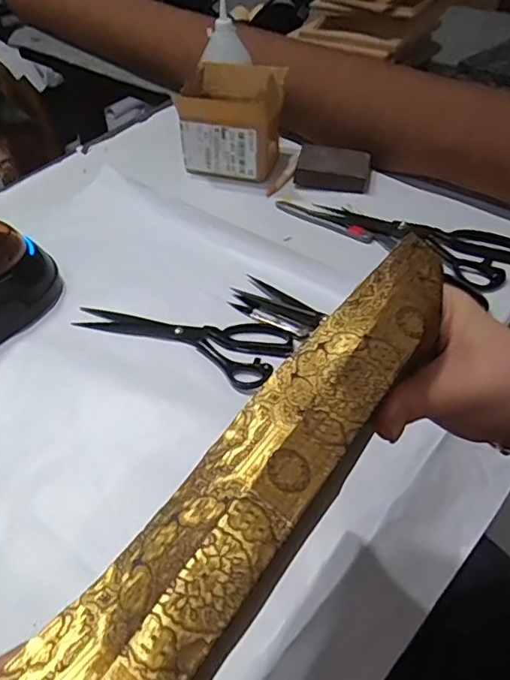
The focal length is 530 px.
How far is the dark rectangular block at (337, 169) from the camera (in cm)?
74.6
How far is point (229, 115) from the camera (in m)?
0.71
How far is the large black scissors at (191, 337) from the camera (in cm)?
58.1
